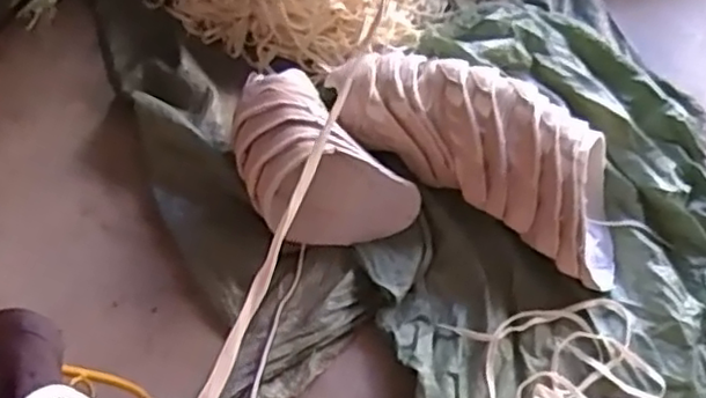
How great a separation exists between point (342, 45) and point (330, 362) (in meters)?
0.494

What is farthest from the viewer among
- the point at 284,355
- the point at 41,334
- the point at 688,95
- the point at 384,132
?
the point at 688,95

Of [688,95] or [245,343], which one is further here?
[688,95]

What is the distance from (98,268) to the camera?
959 millimetres

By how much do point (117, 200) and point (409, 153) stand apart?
0.414m

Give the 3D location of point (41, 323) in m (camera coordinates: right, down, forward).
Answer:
(-0.195, 0.078, 0.455)

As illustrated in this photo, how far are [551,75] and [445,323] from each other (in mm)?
423

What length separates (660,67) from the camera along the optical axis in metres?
1.283

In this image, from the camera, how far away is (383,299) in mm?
955

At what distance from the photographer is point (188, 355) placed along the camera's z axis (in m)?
0.908

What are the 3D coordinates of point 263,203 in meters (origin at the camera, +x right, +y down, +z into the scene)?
(-0.121, 0.005, 0.977)

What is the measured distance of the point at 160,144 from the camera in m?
1.038

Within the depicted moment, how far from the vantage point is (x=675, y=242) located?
3.349ft

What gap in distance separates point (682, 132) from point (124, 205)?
832 millimetres

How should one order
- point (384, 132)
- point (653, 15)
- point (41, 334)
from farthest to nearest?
point (653, 15)
point (384, 132)
point (41, 334)

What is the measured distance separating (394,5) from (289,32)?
19.7cm

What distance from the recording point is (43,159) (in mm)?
1040

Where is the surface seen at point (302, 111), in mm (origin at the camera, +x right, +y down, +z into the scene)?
(-66, -114, 946)

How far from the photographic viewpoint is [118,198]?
1015 mm

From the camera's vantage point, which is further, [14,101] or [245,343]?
[14,101]

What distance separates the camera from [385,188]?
97.0 cm

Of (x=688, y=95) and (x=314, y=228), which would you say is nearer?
(x=314, y=228)

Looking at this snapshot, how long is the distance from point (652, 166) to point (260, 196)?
0.559 meters
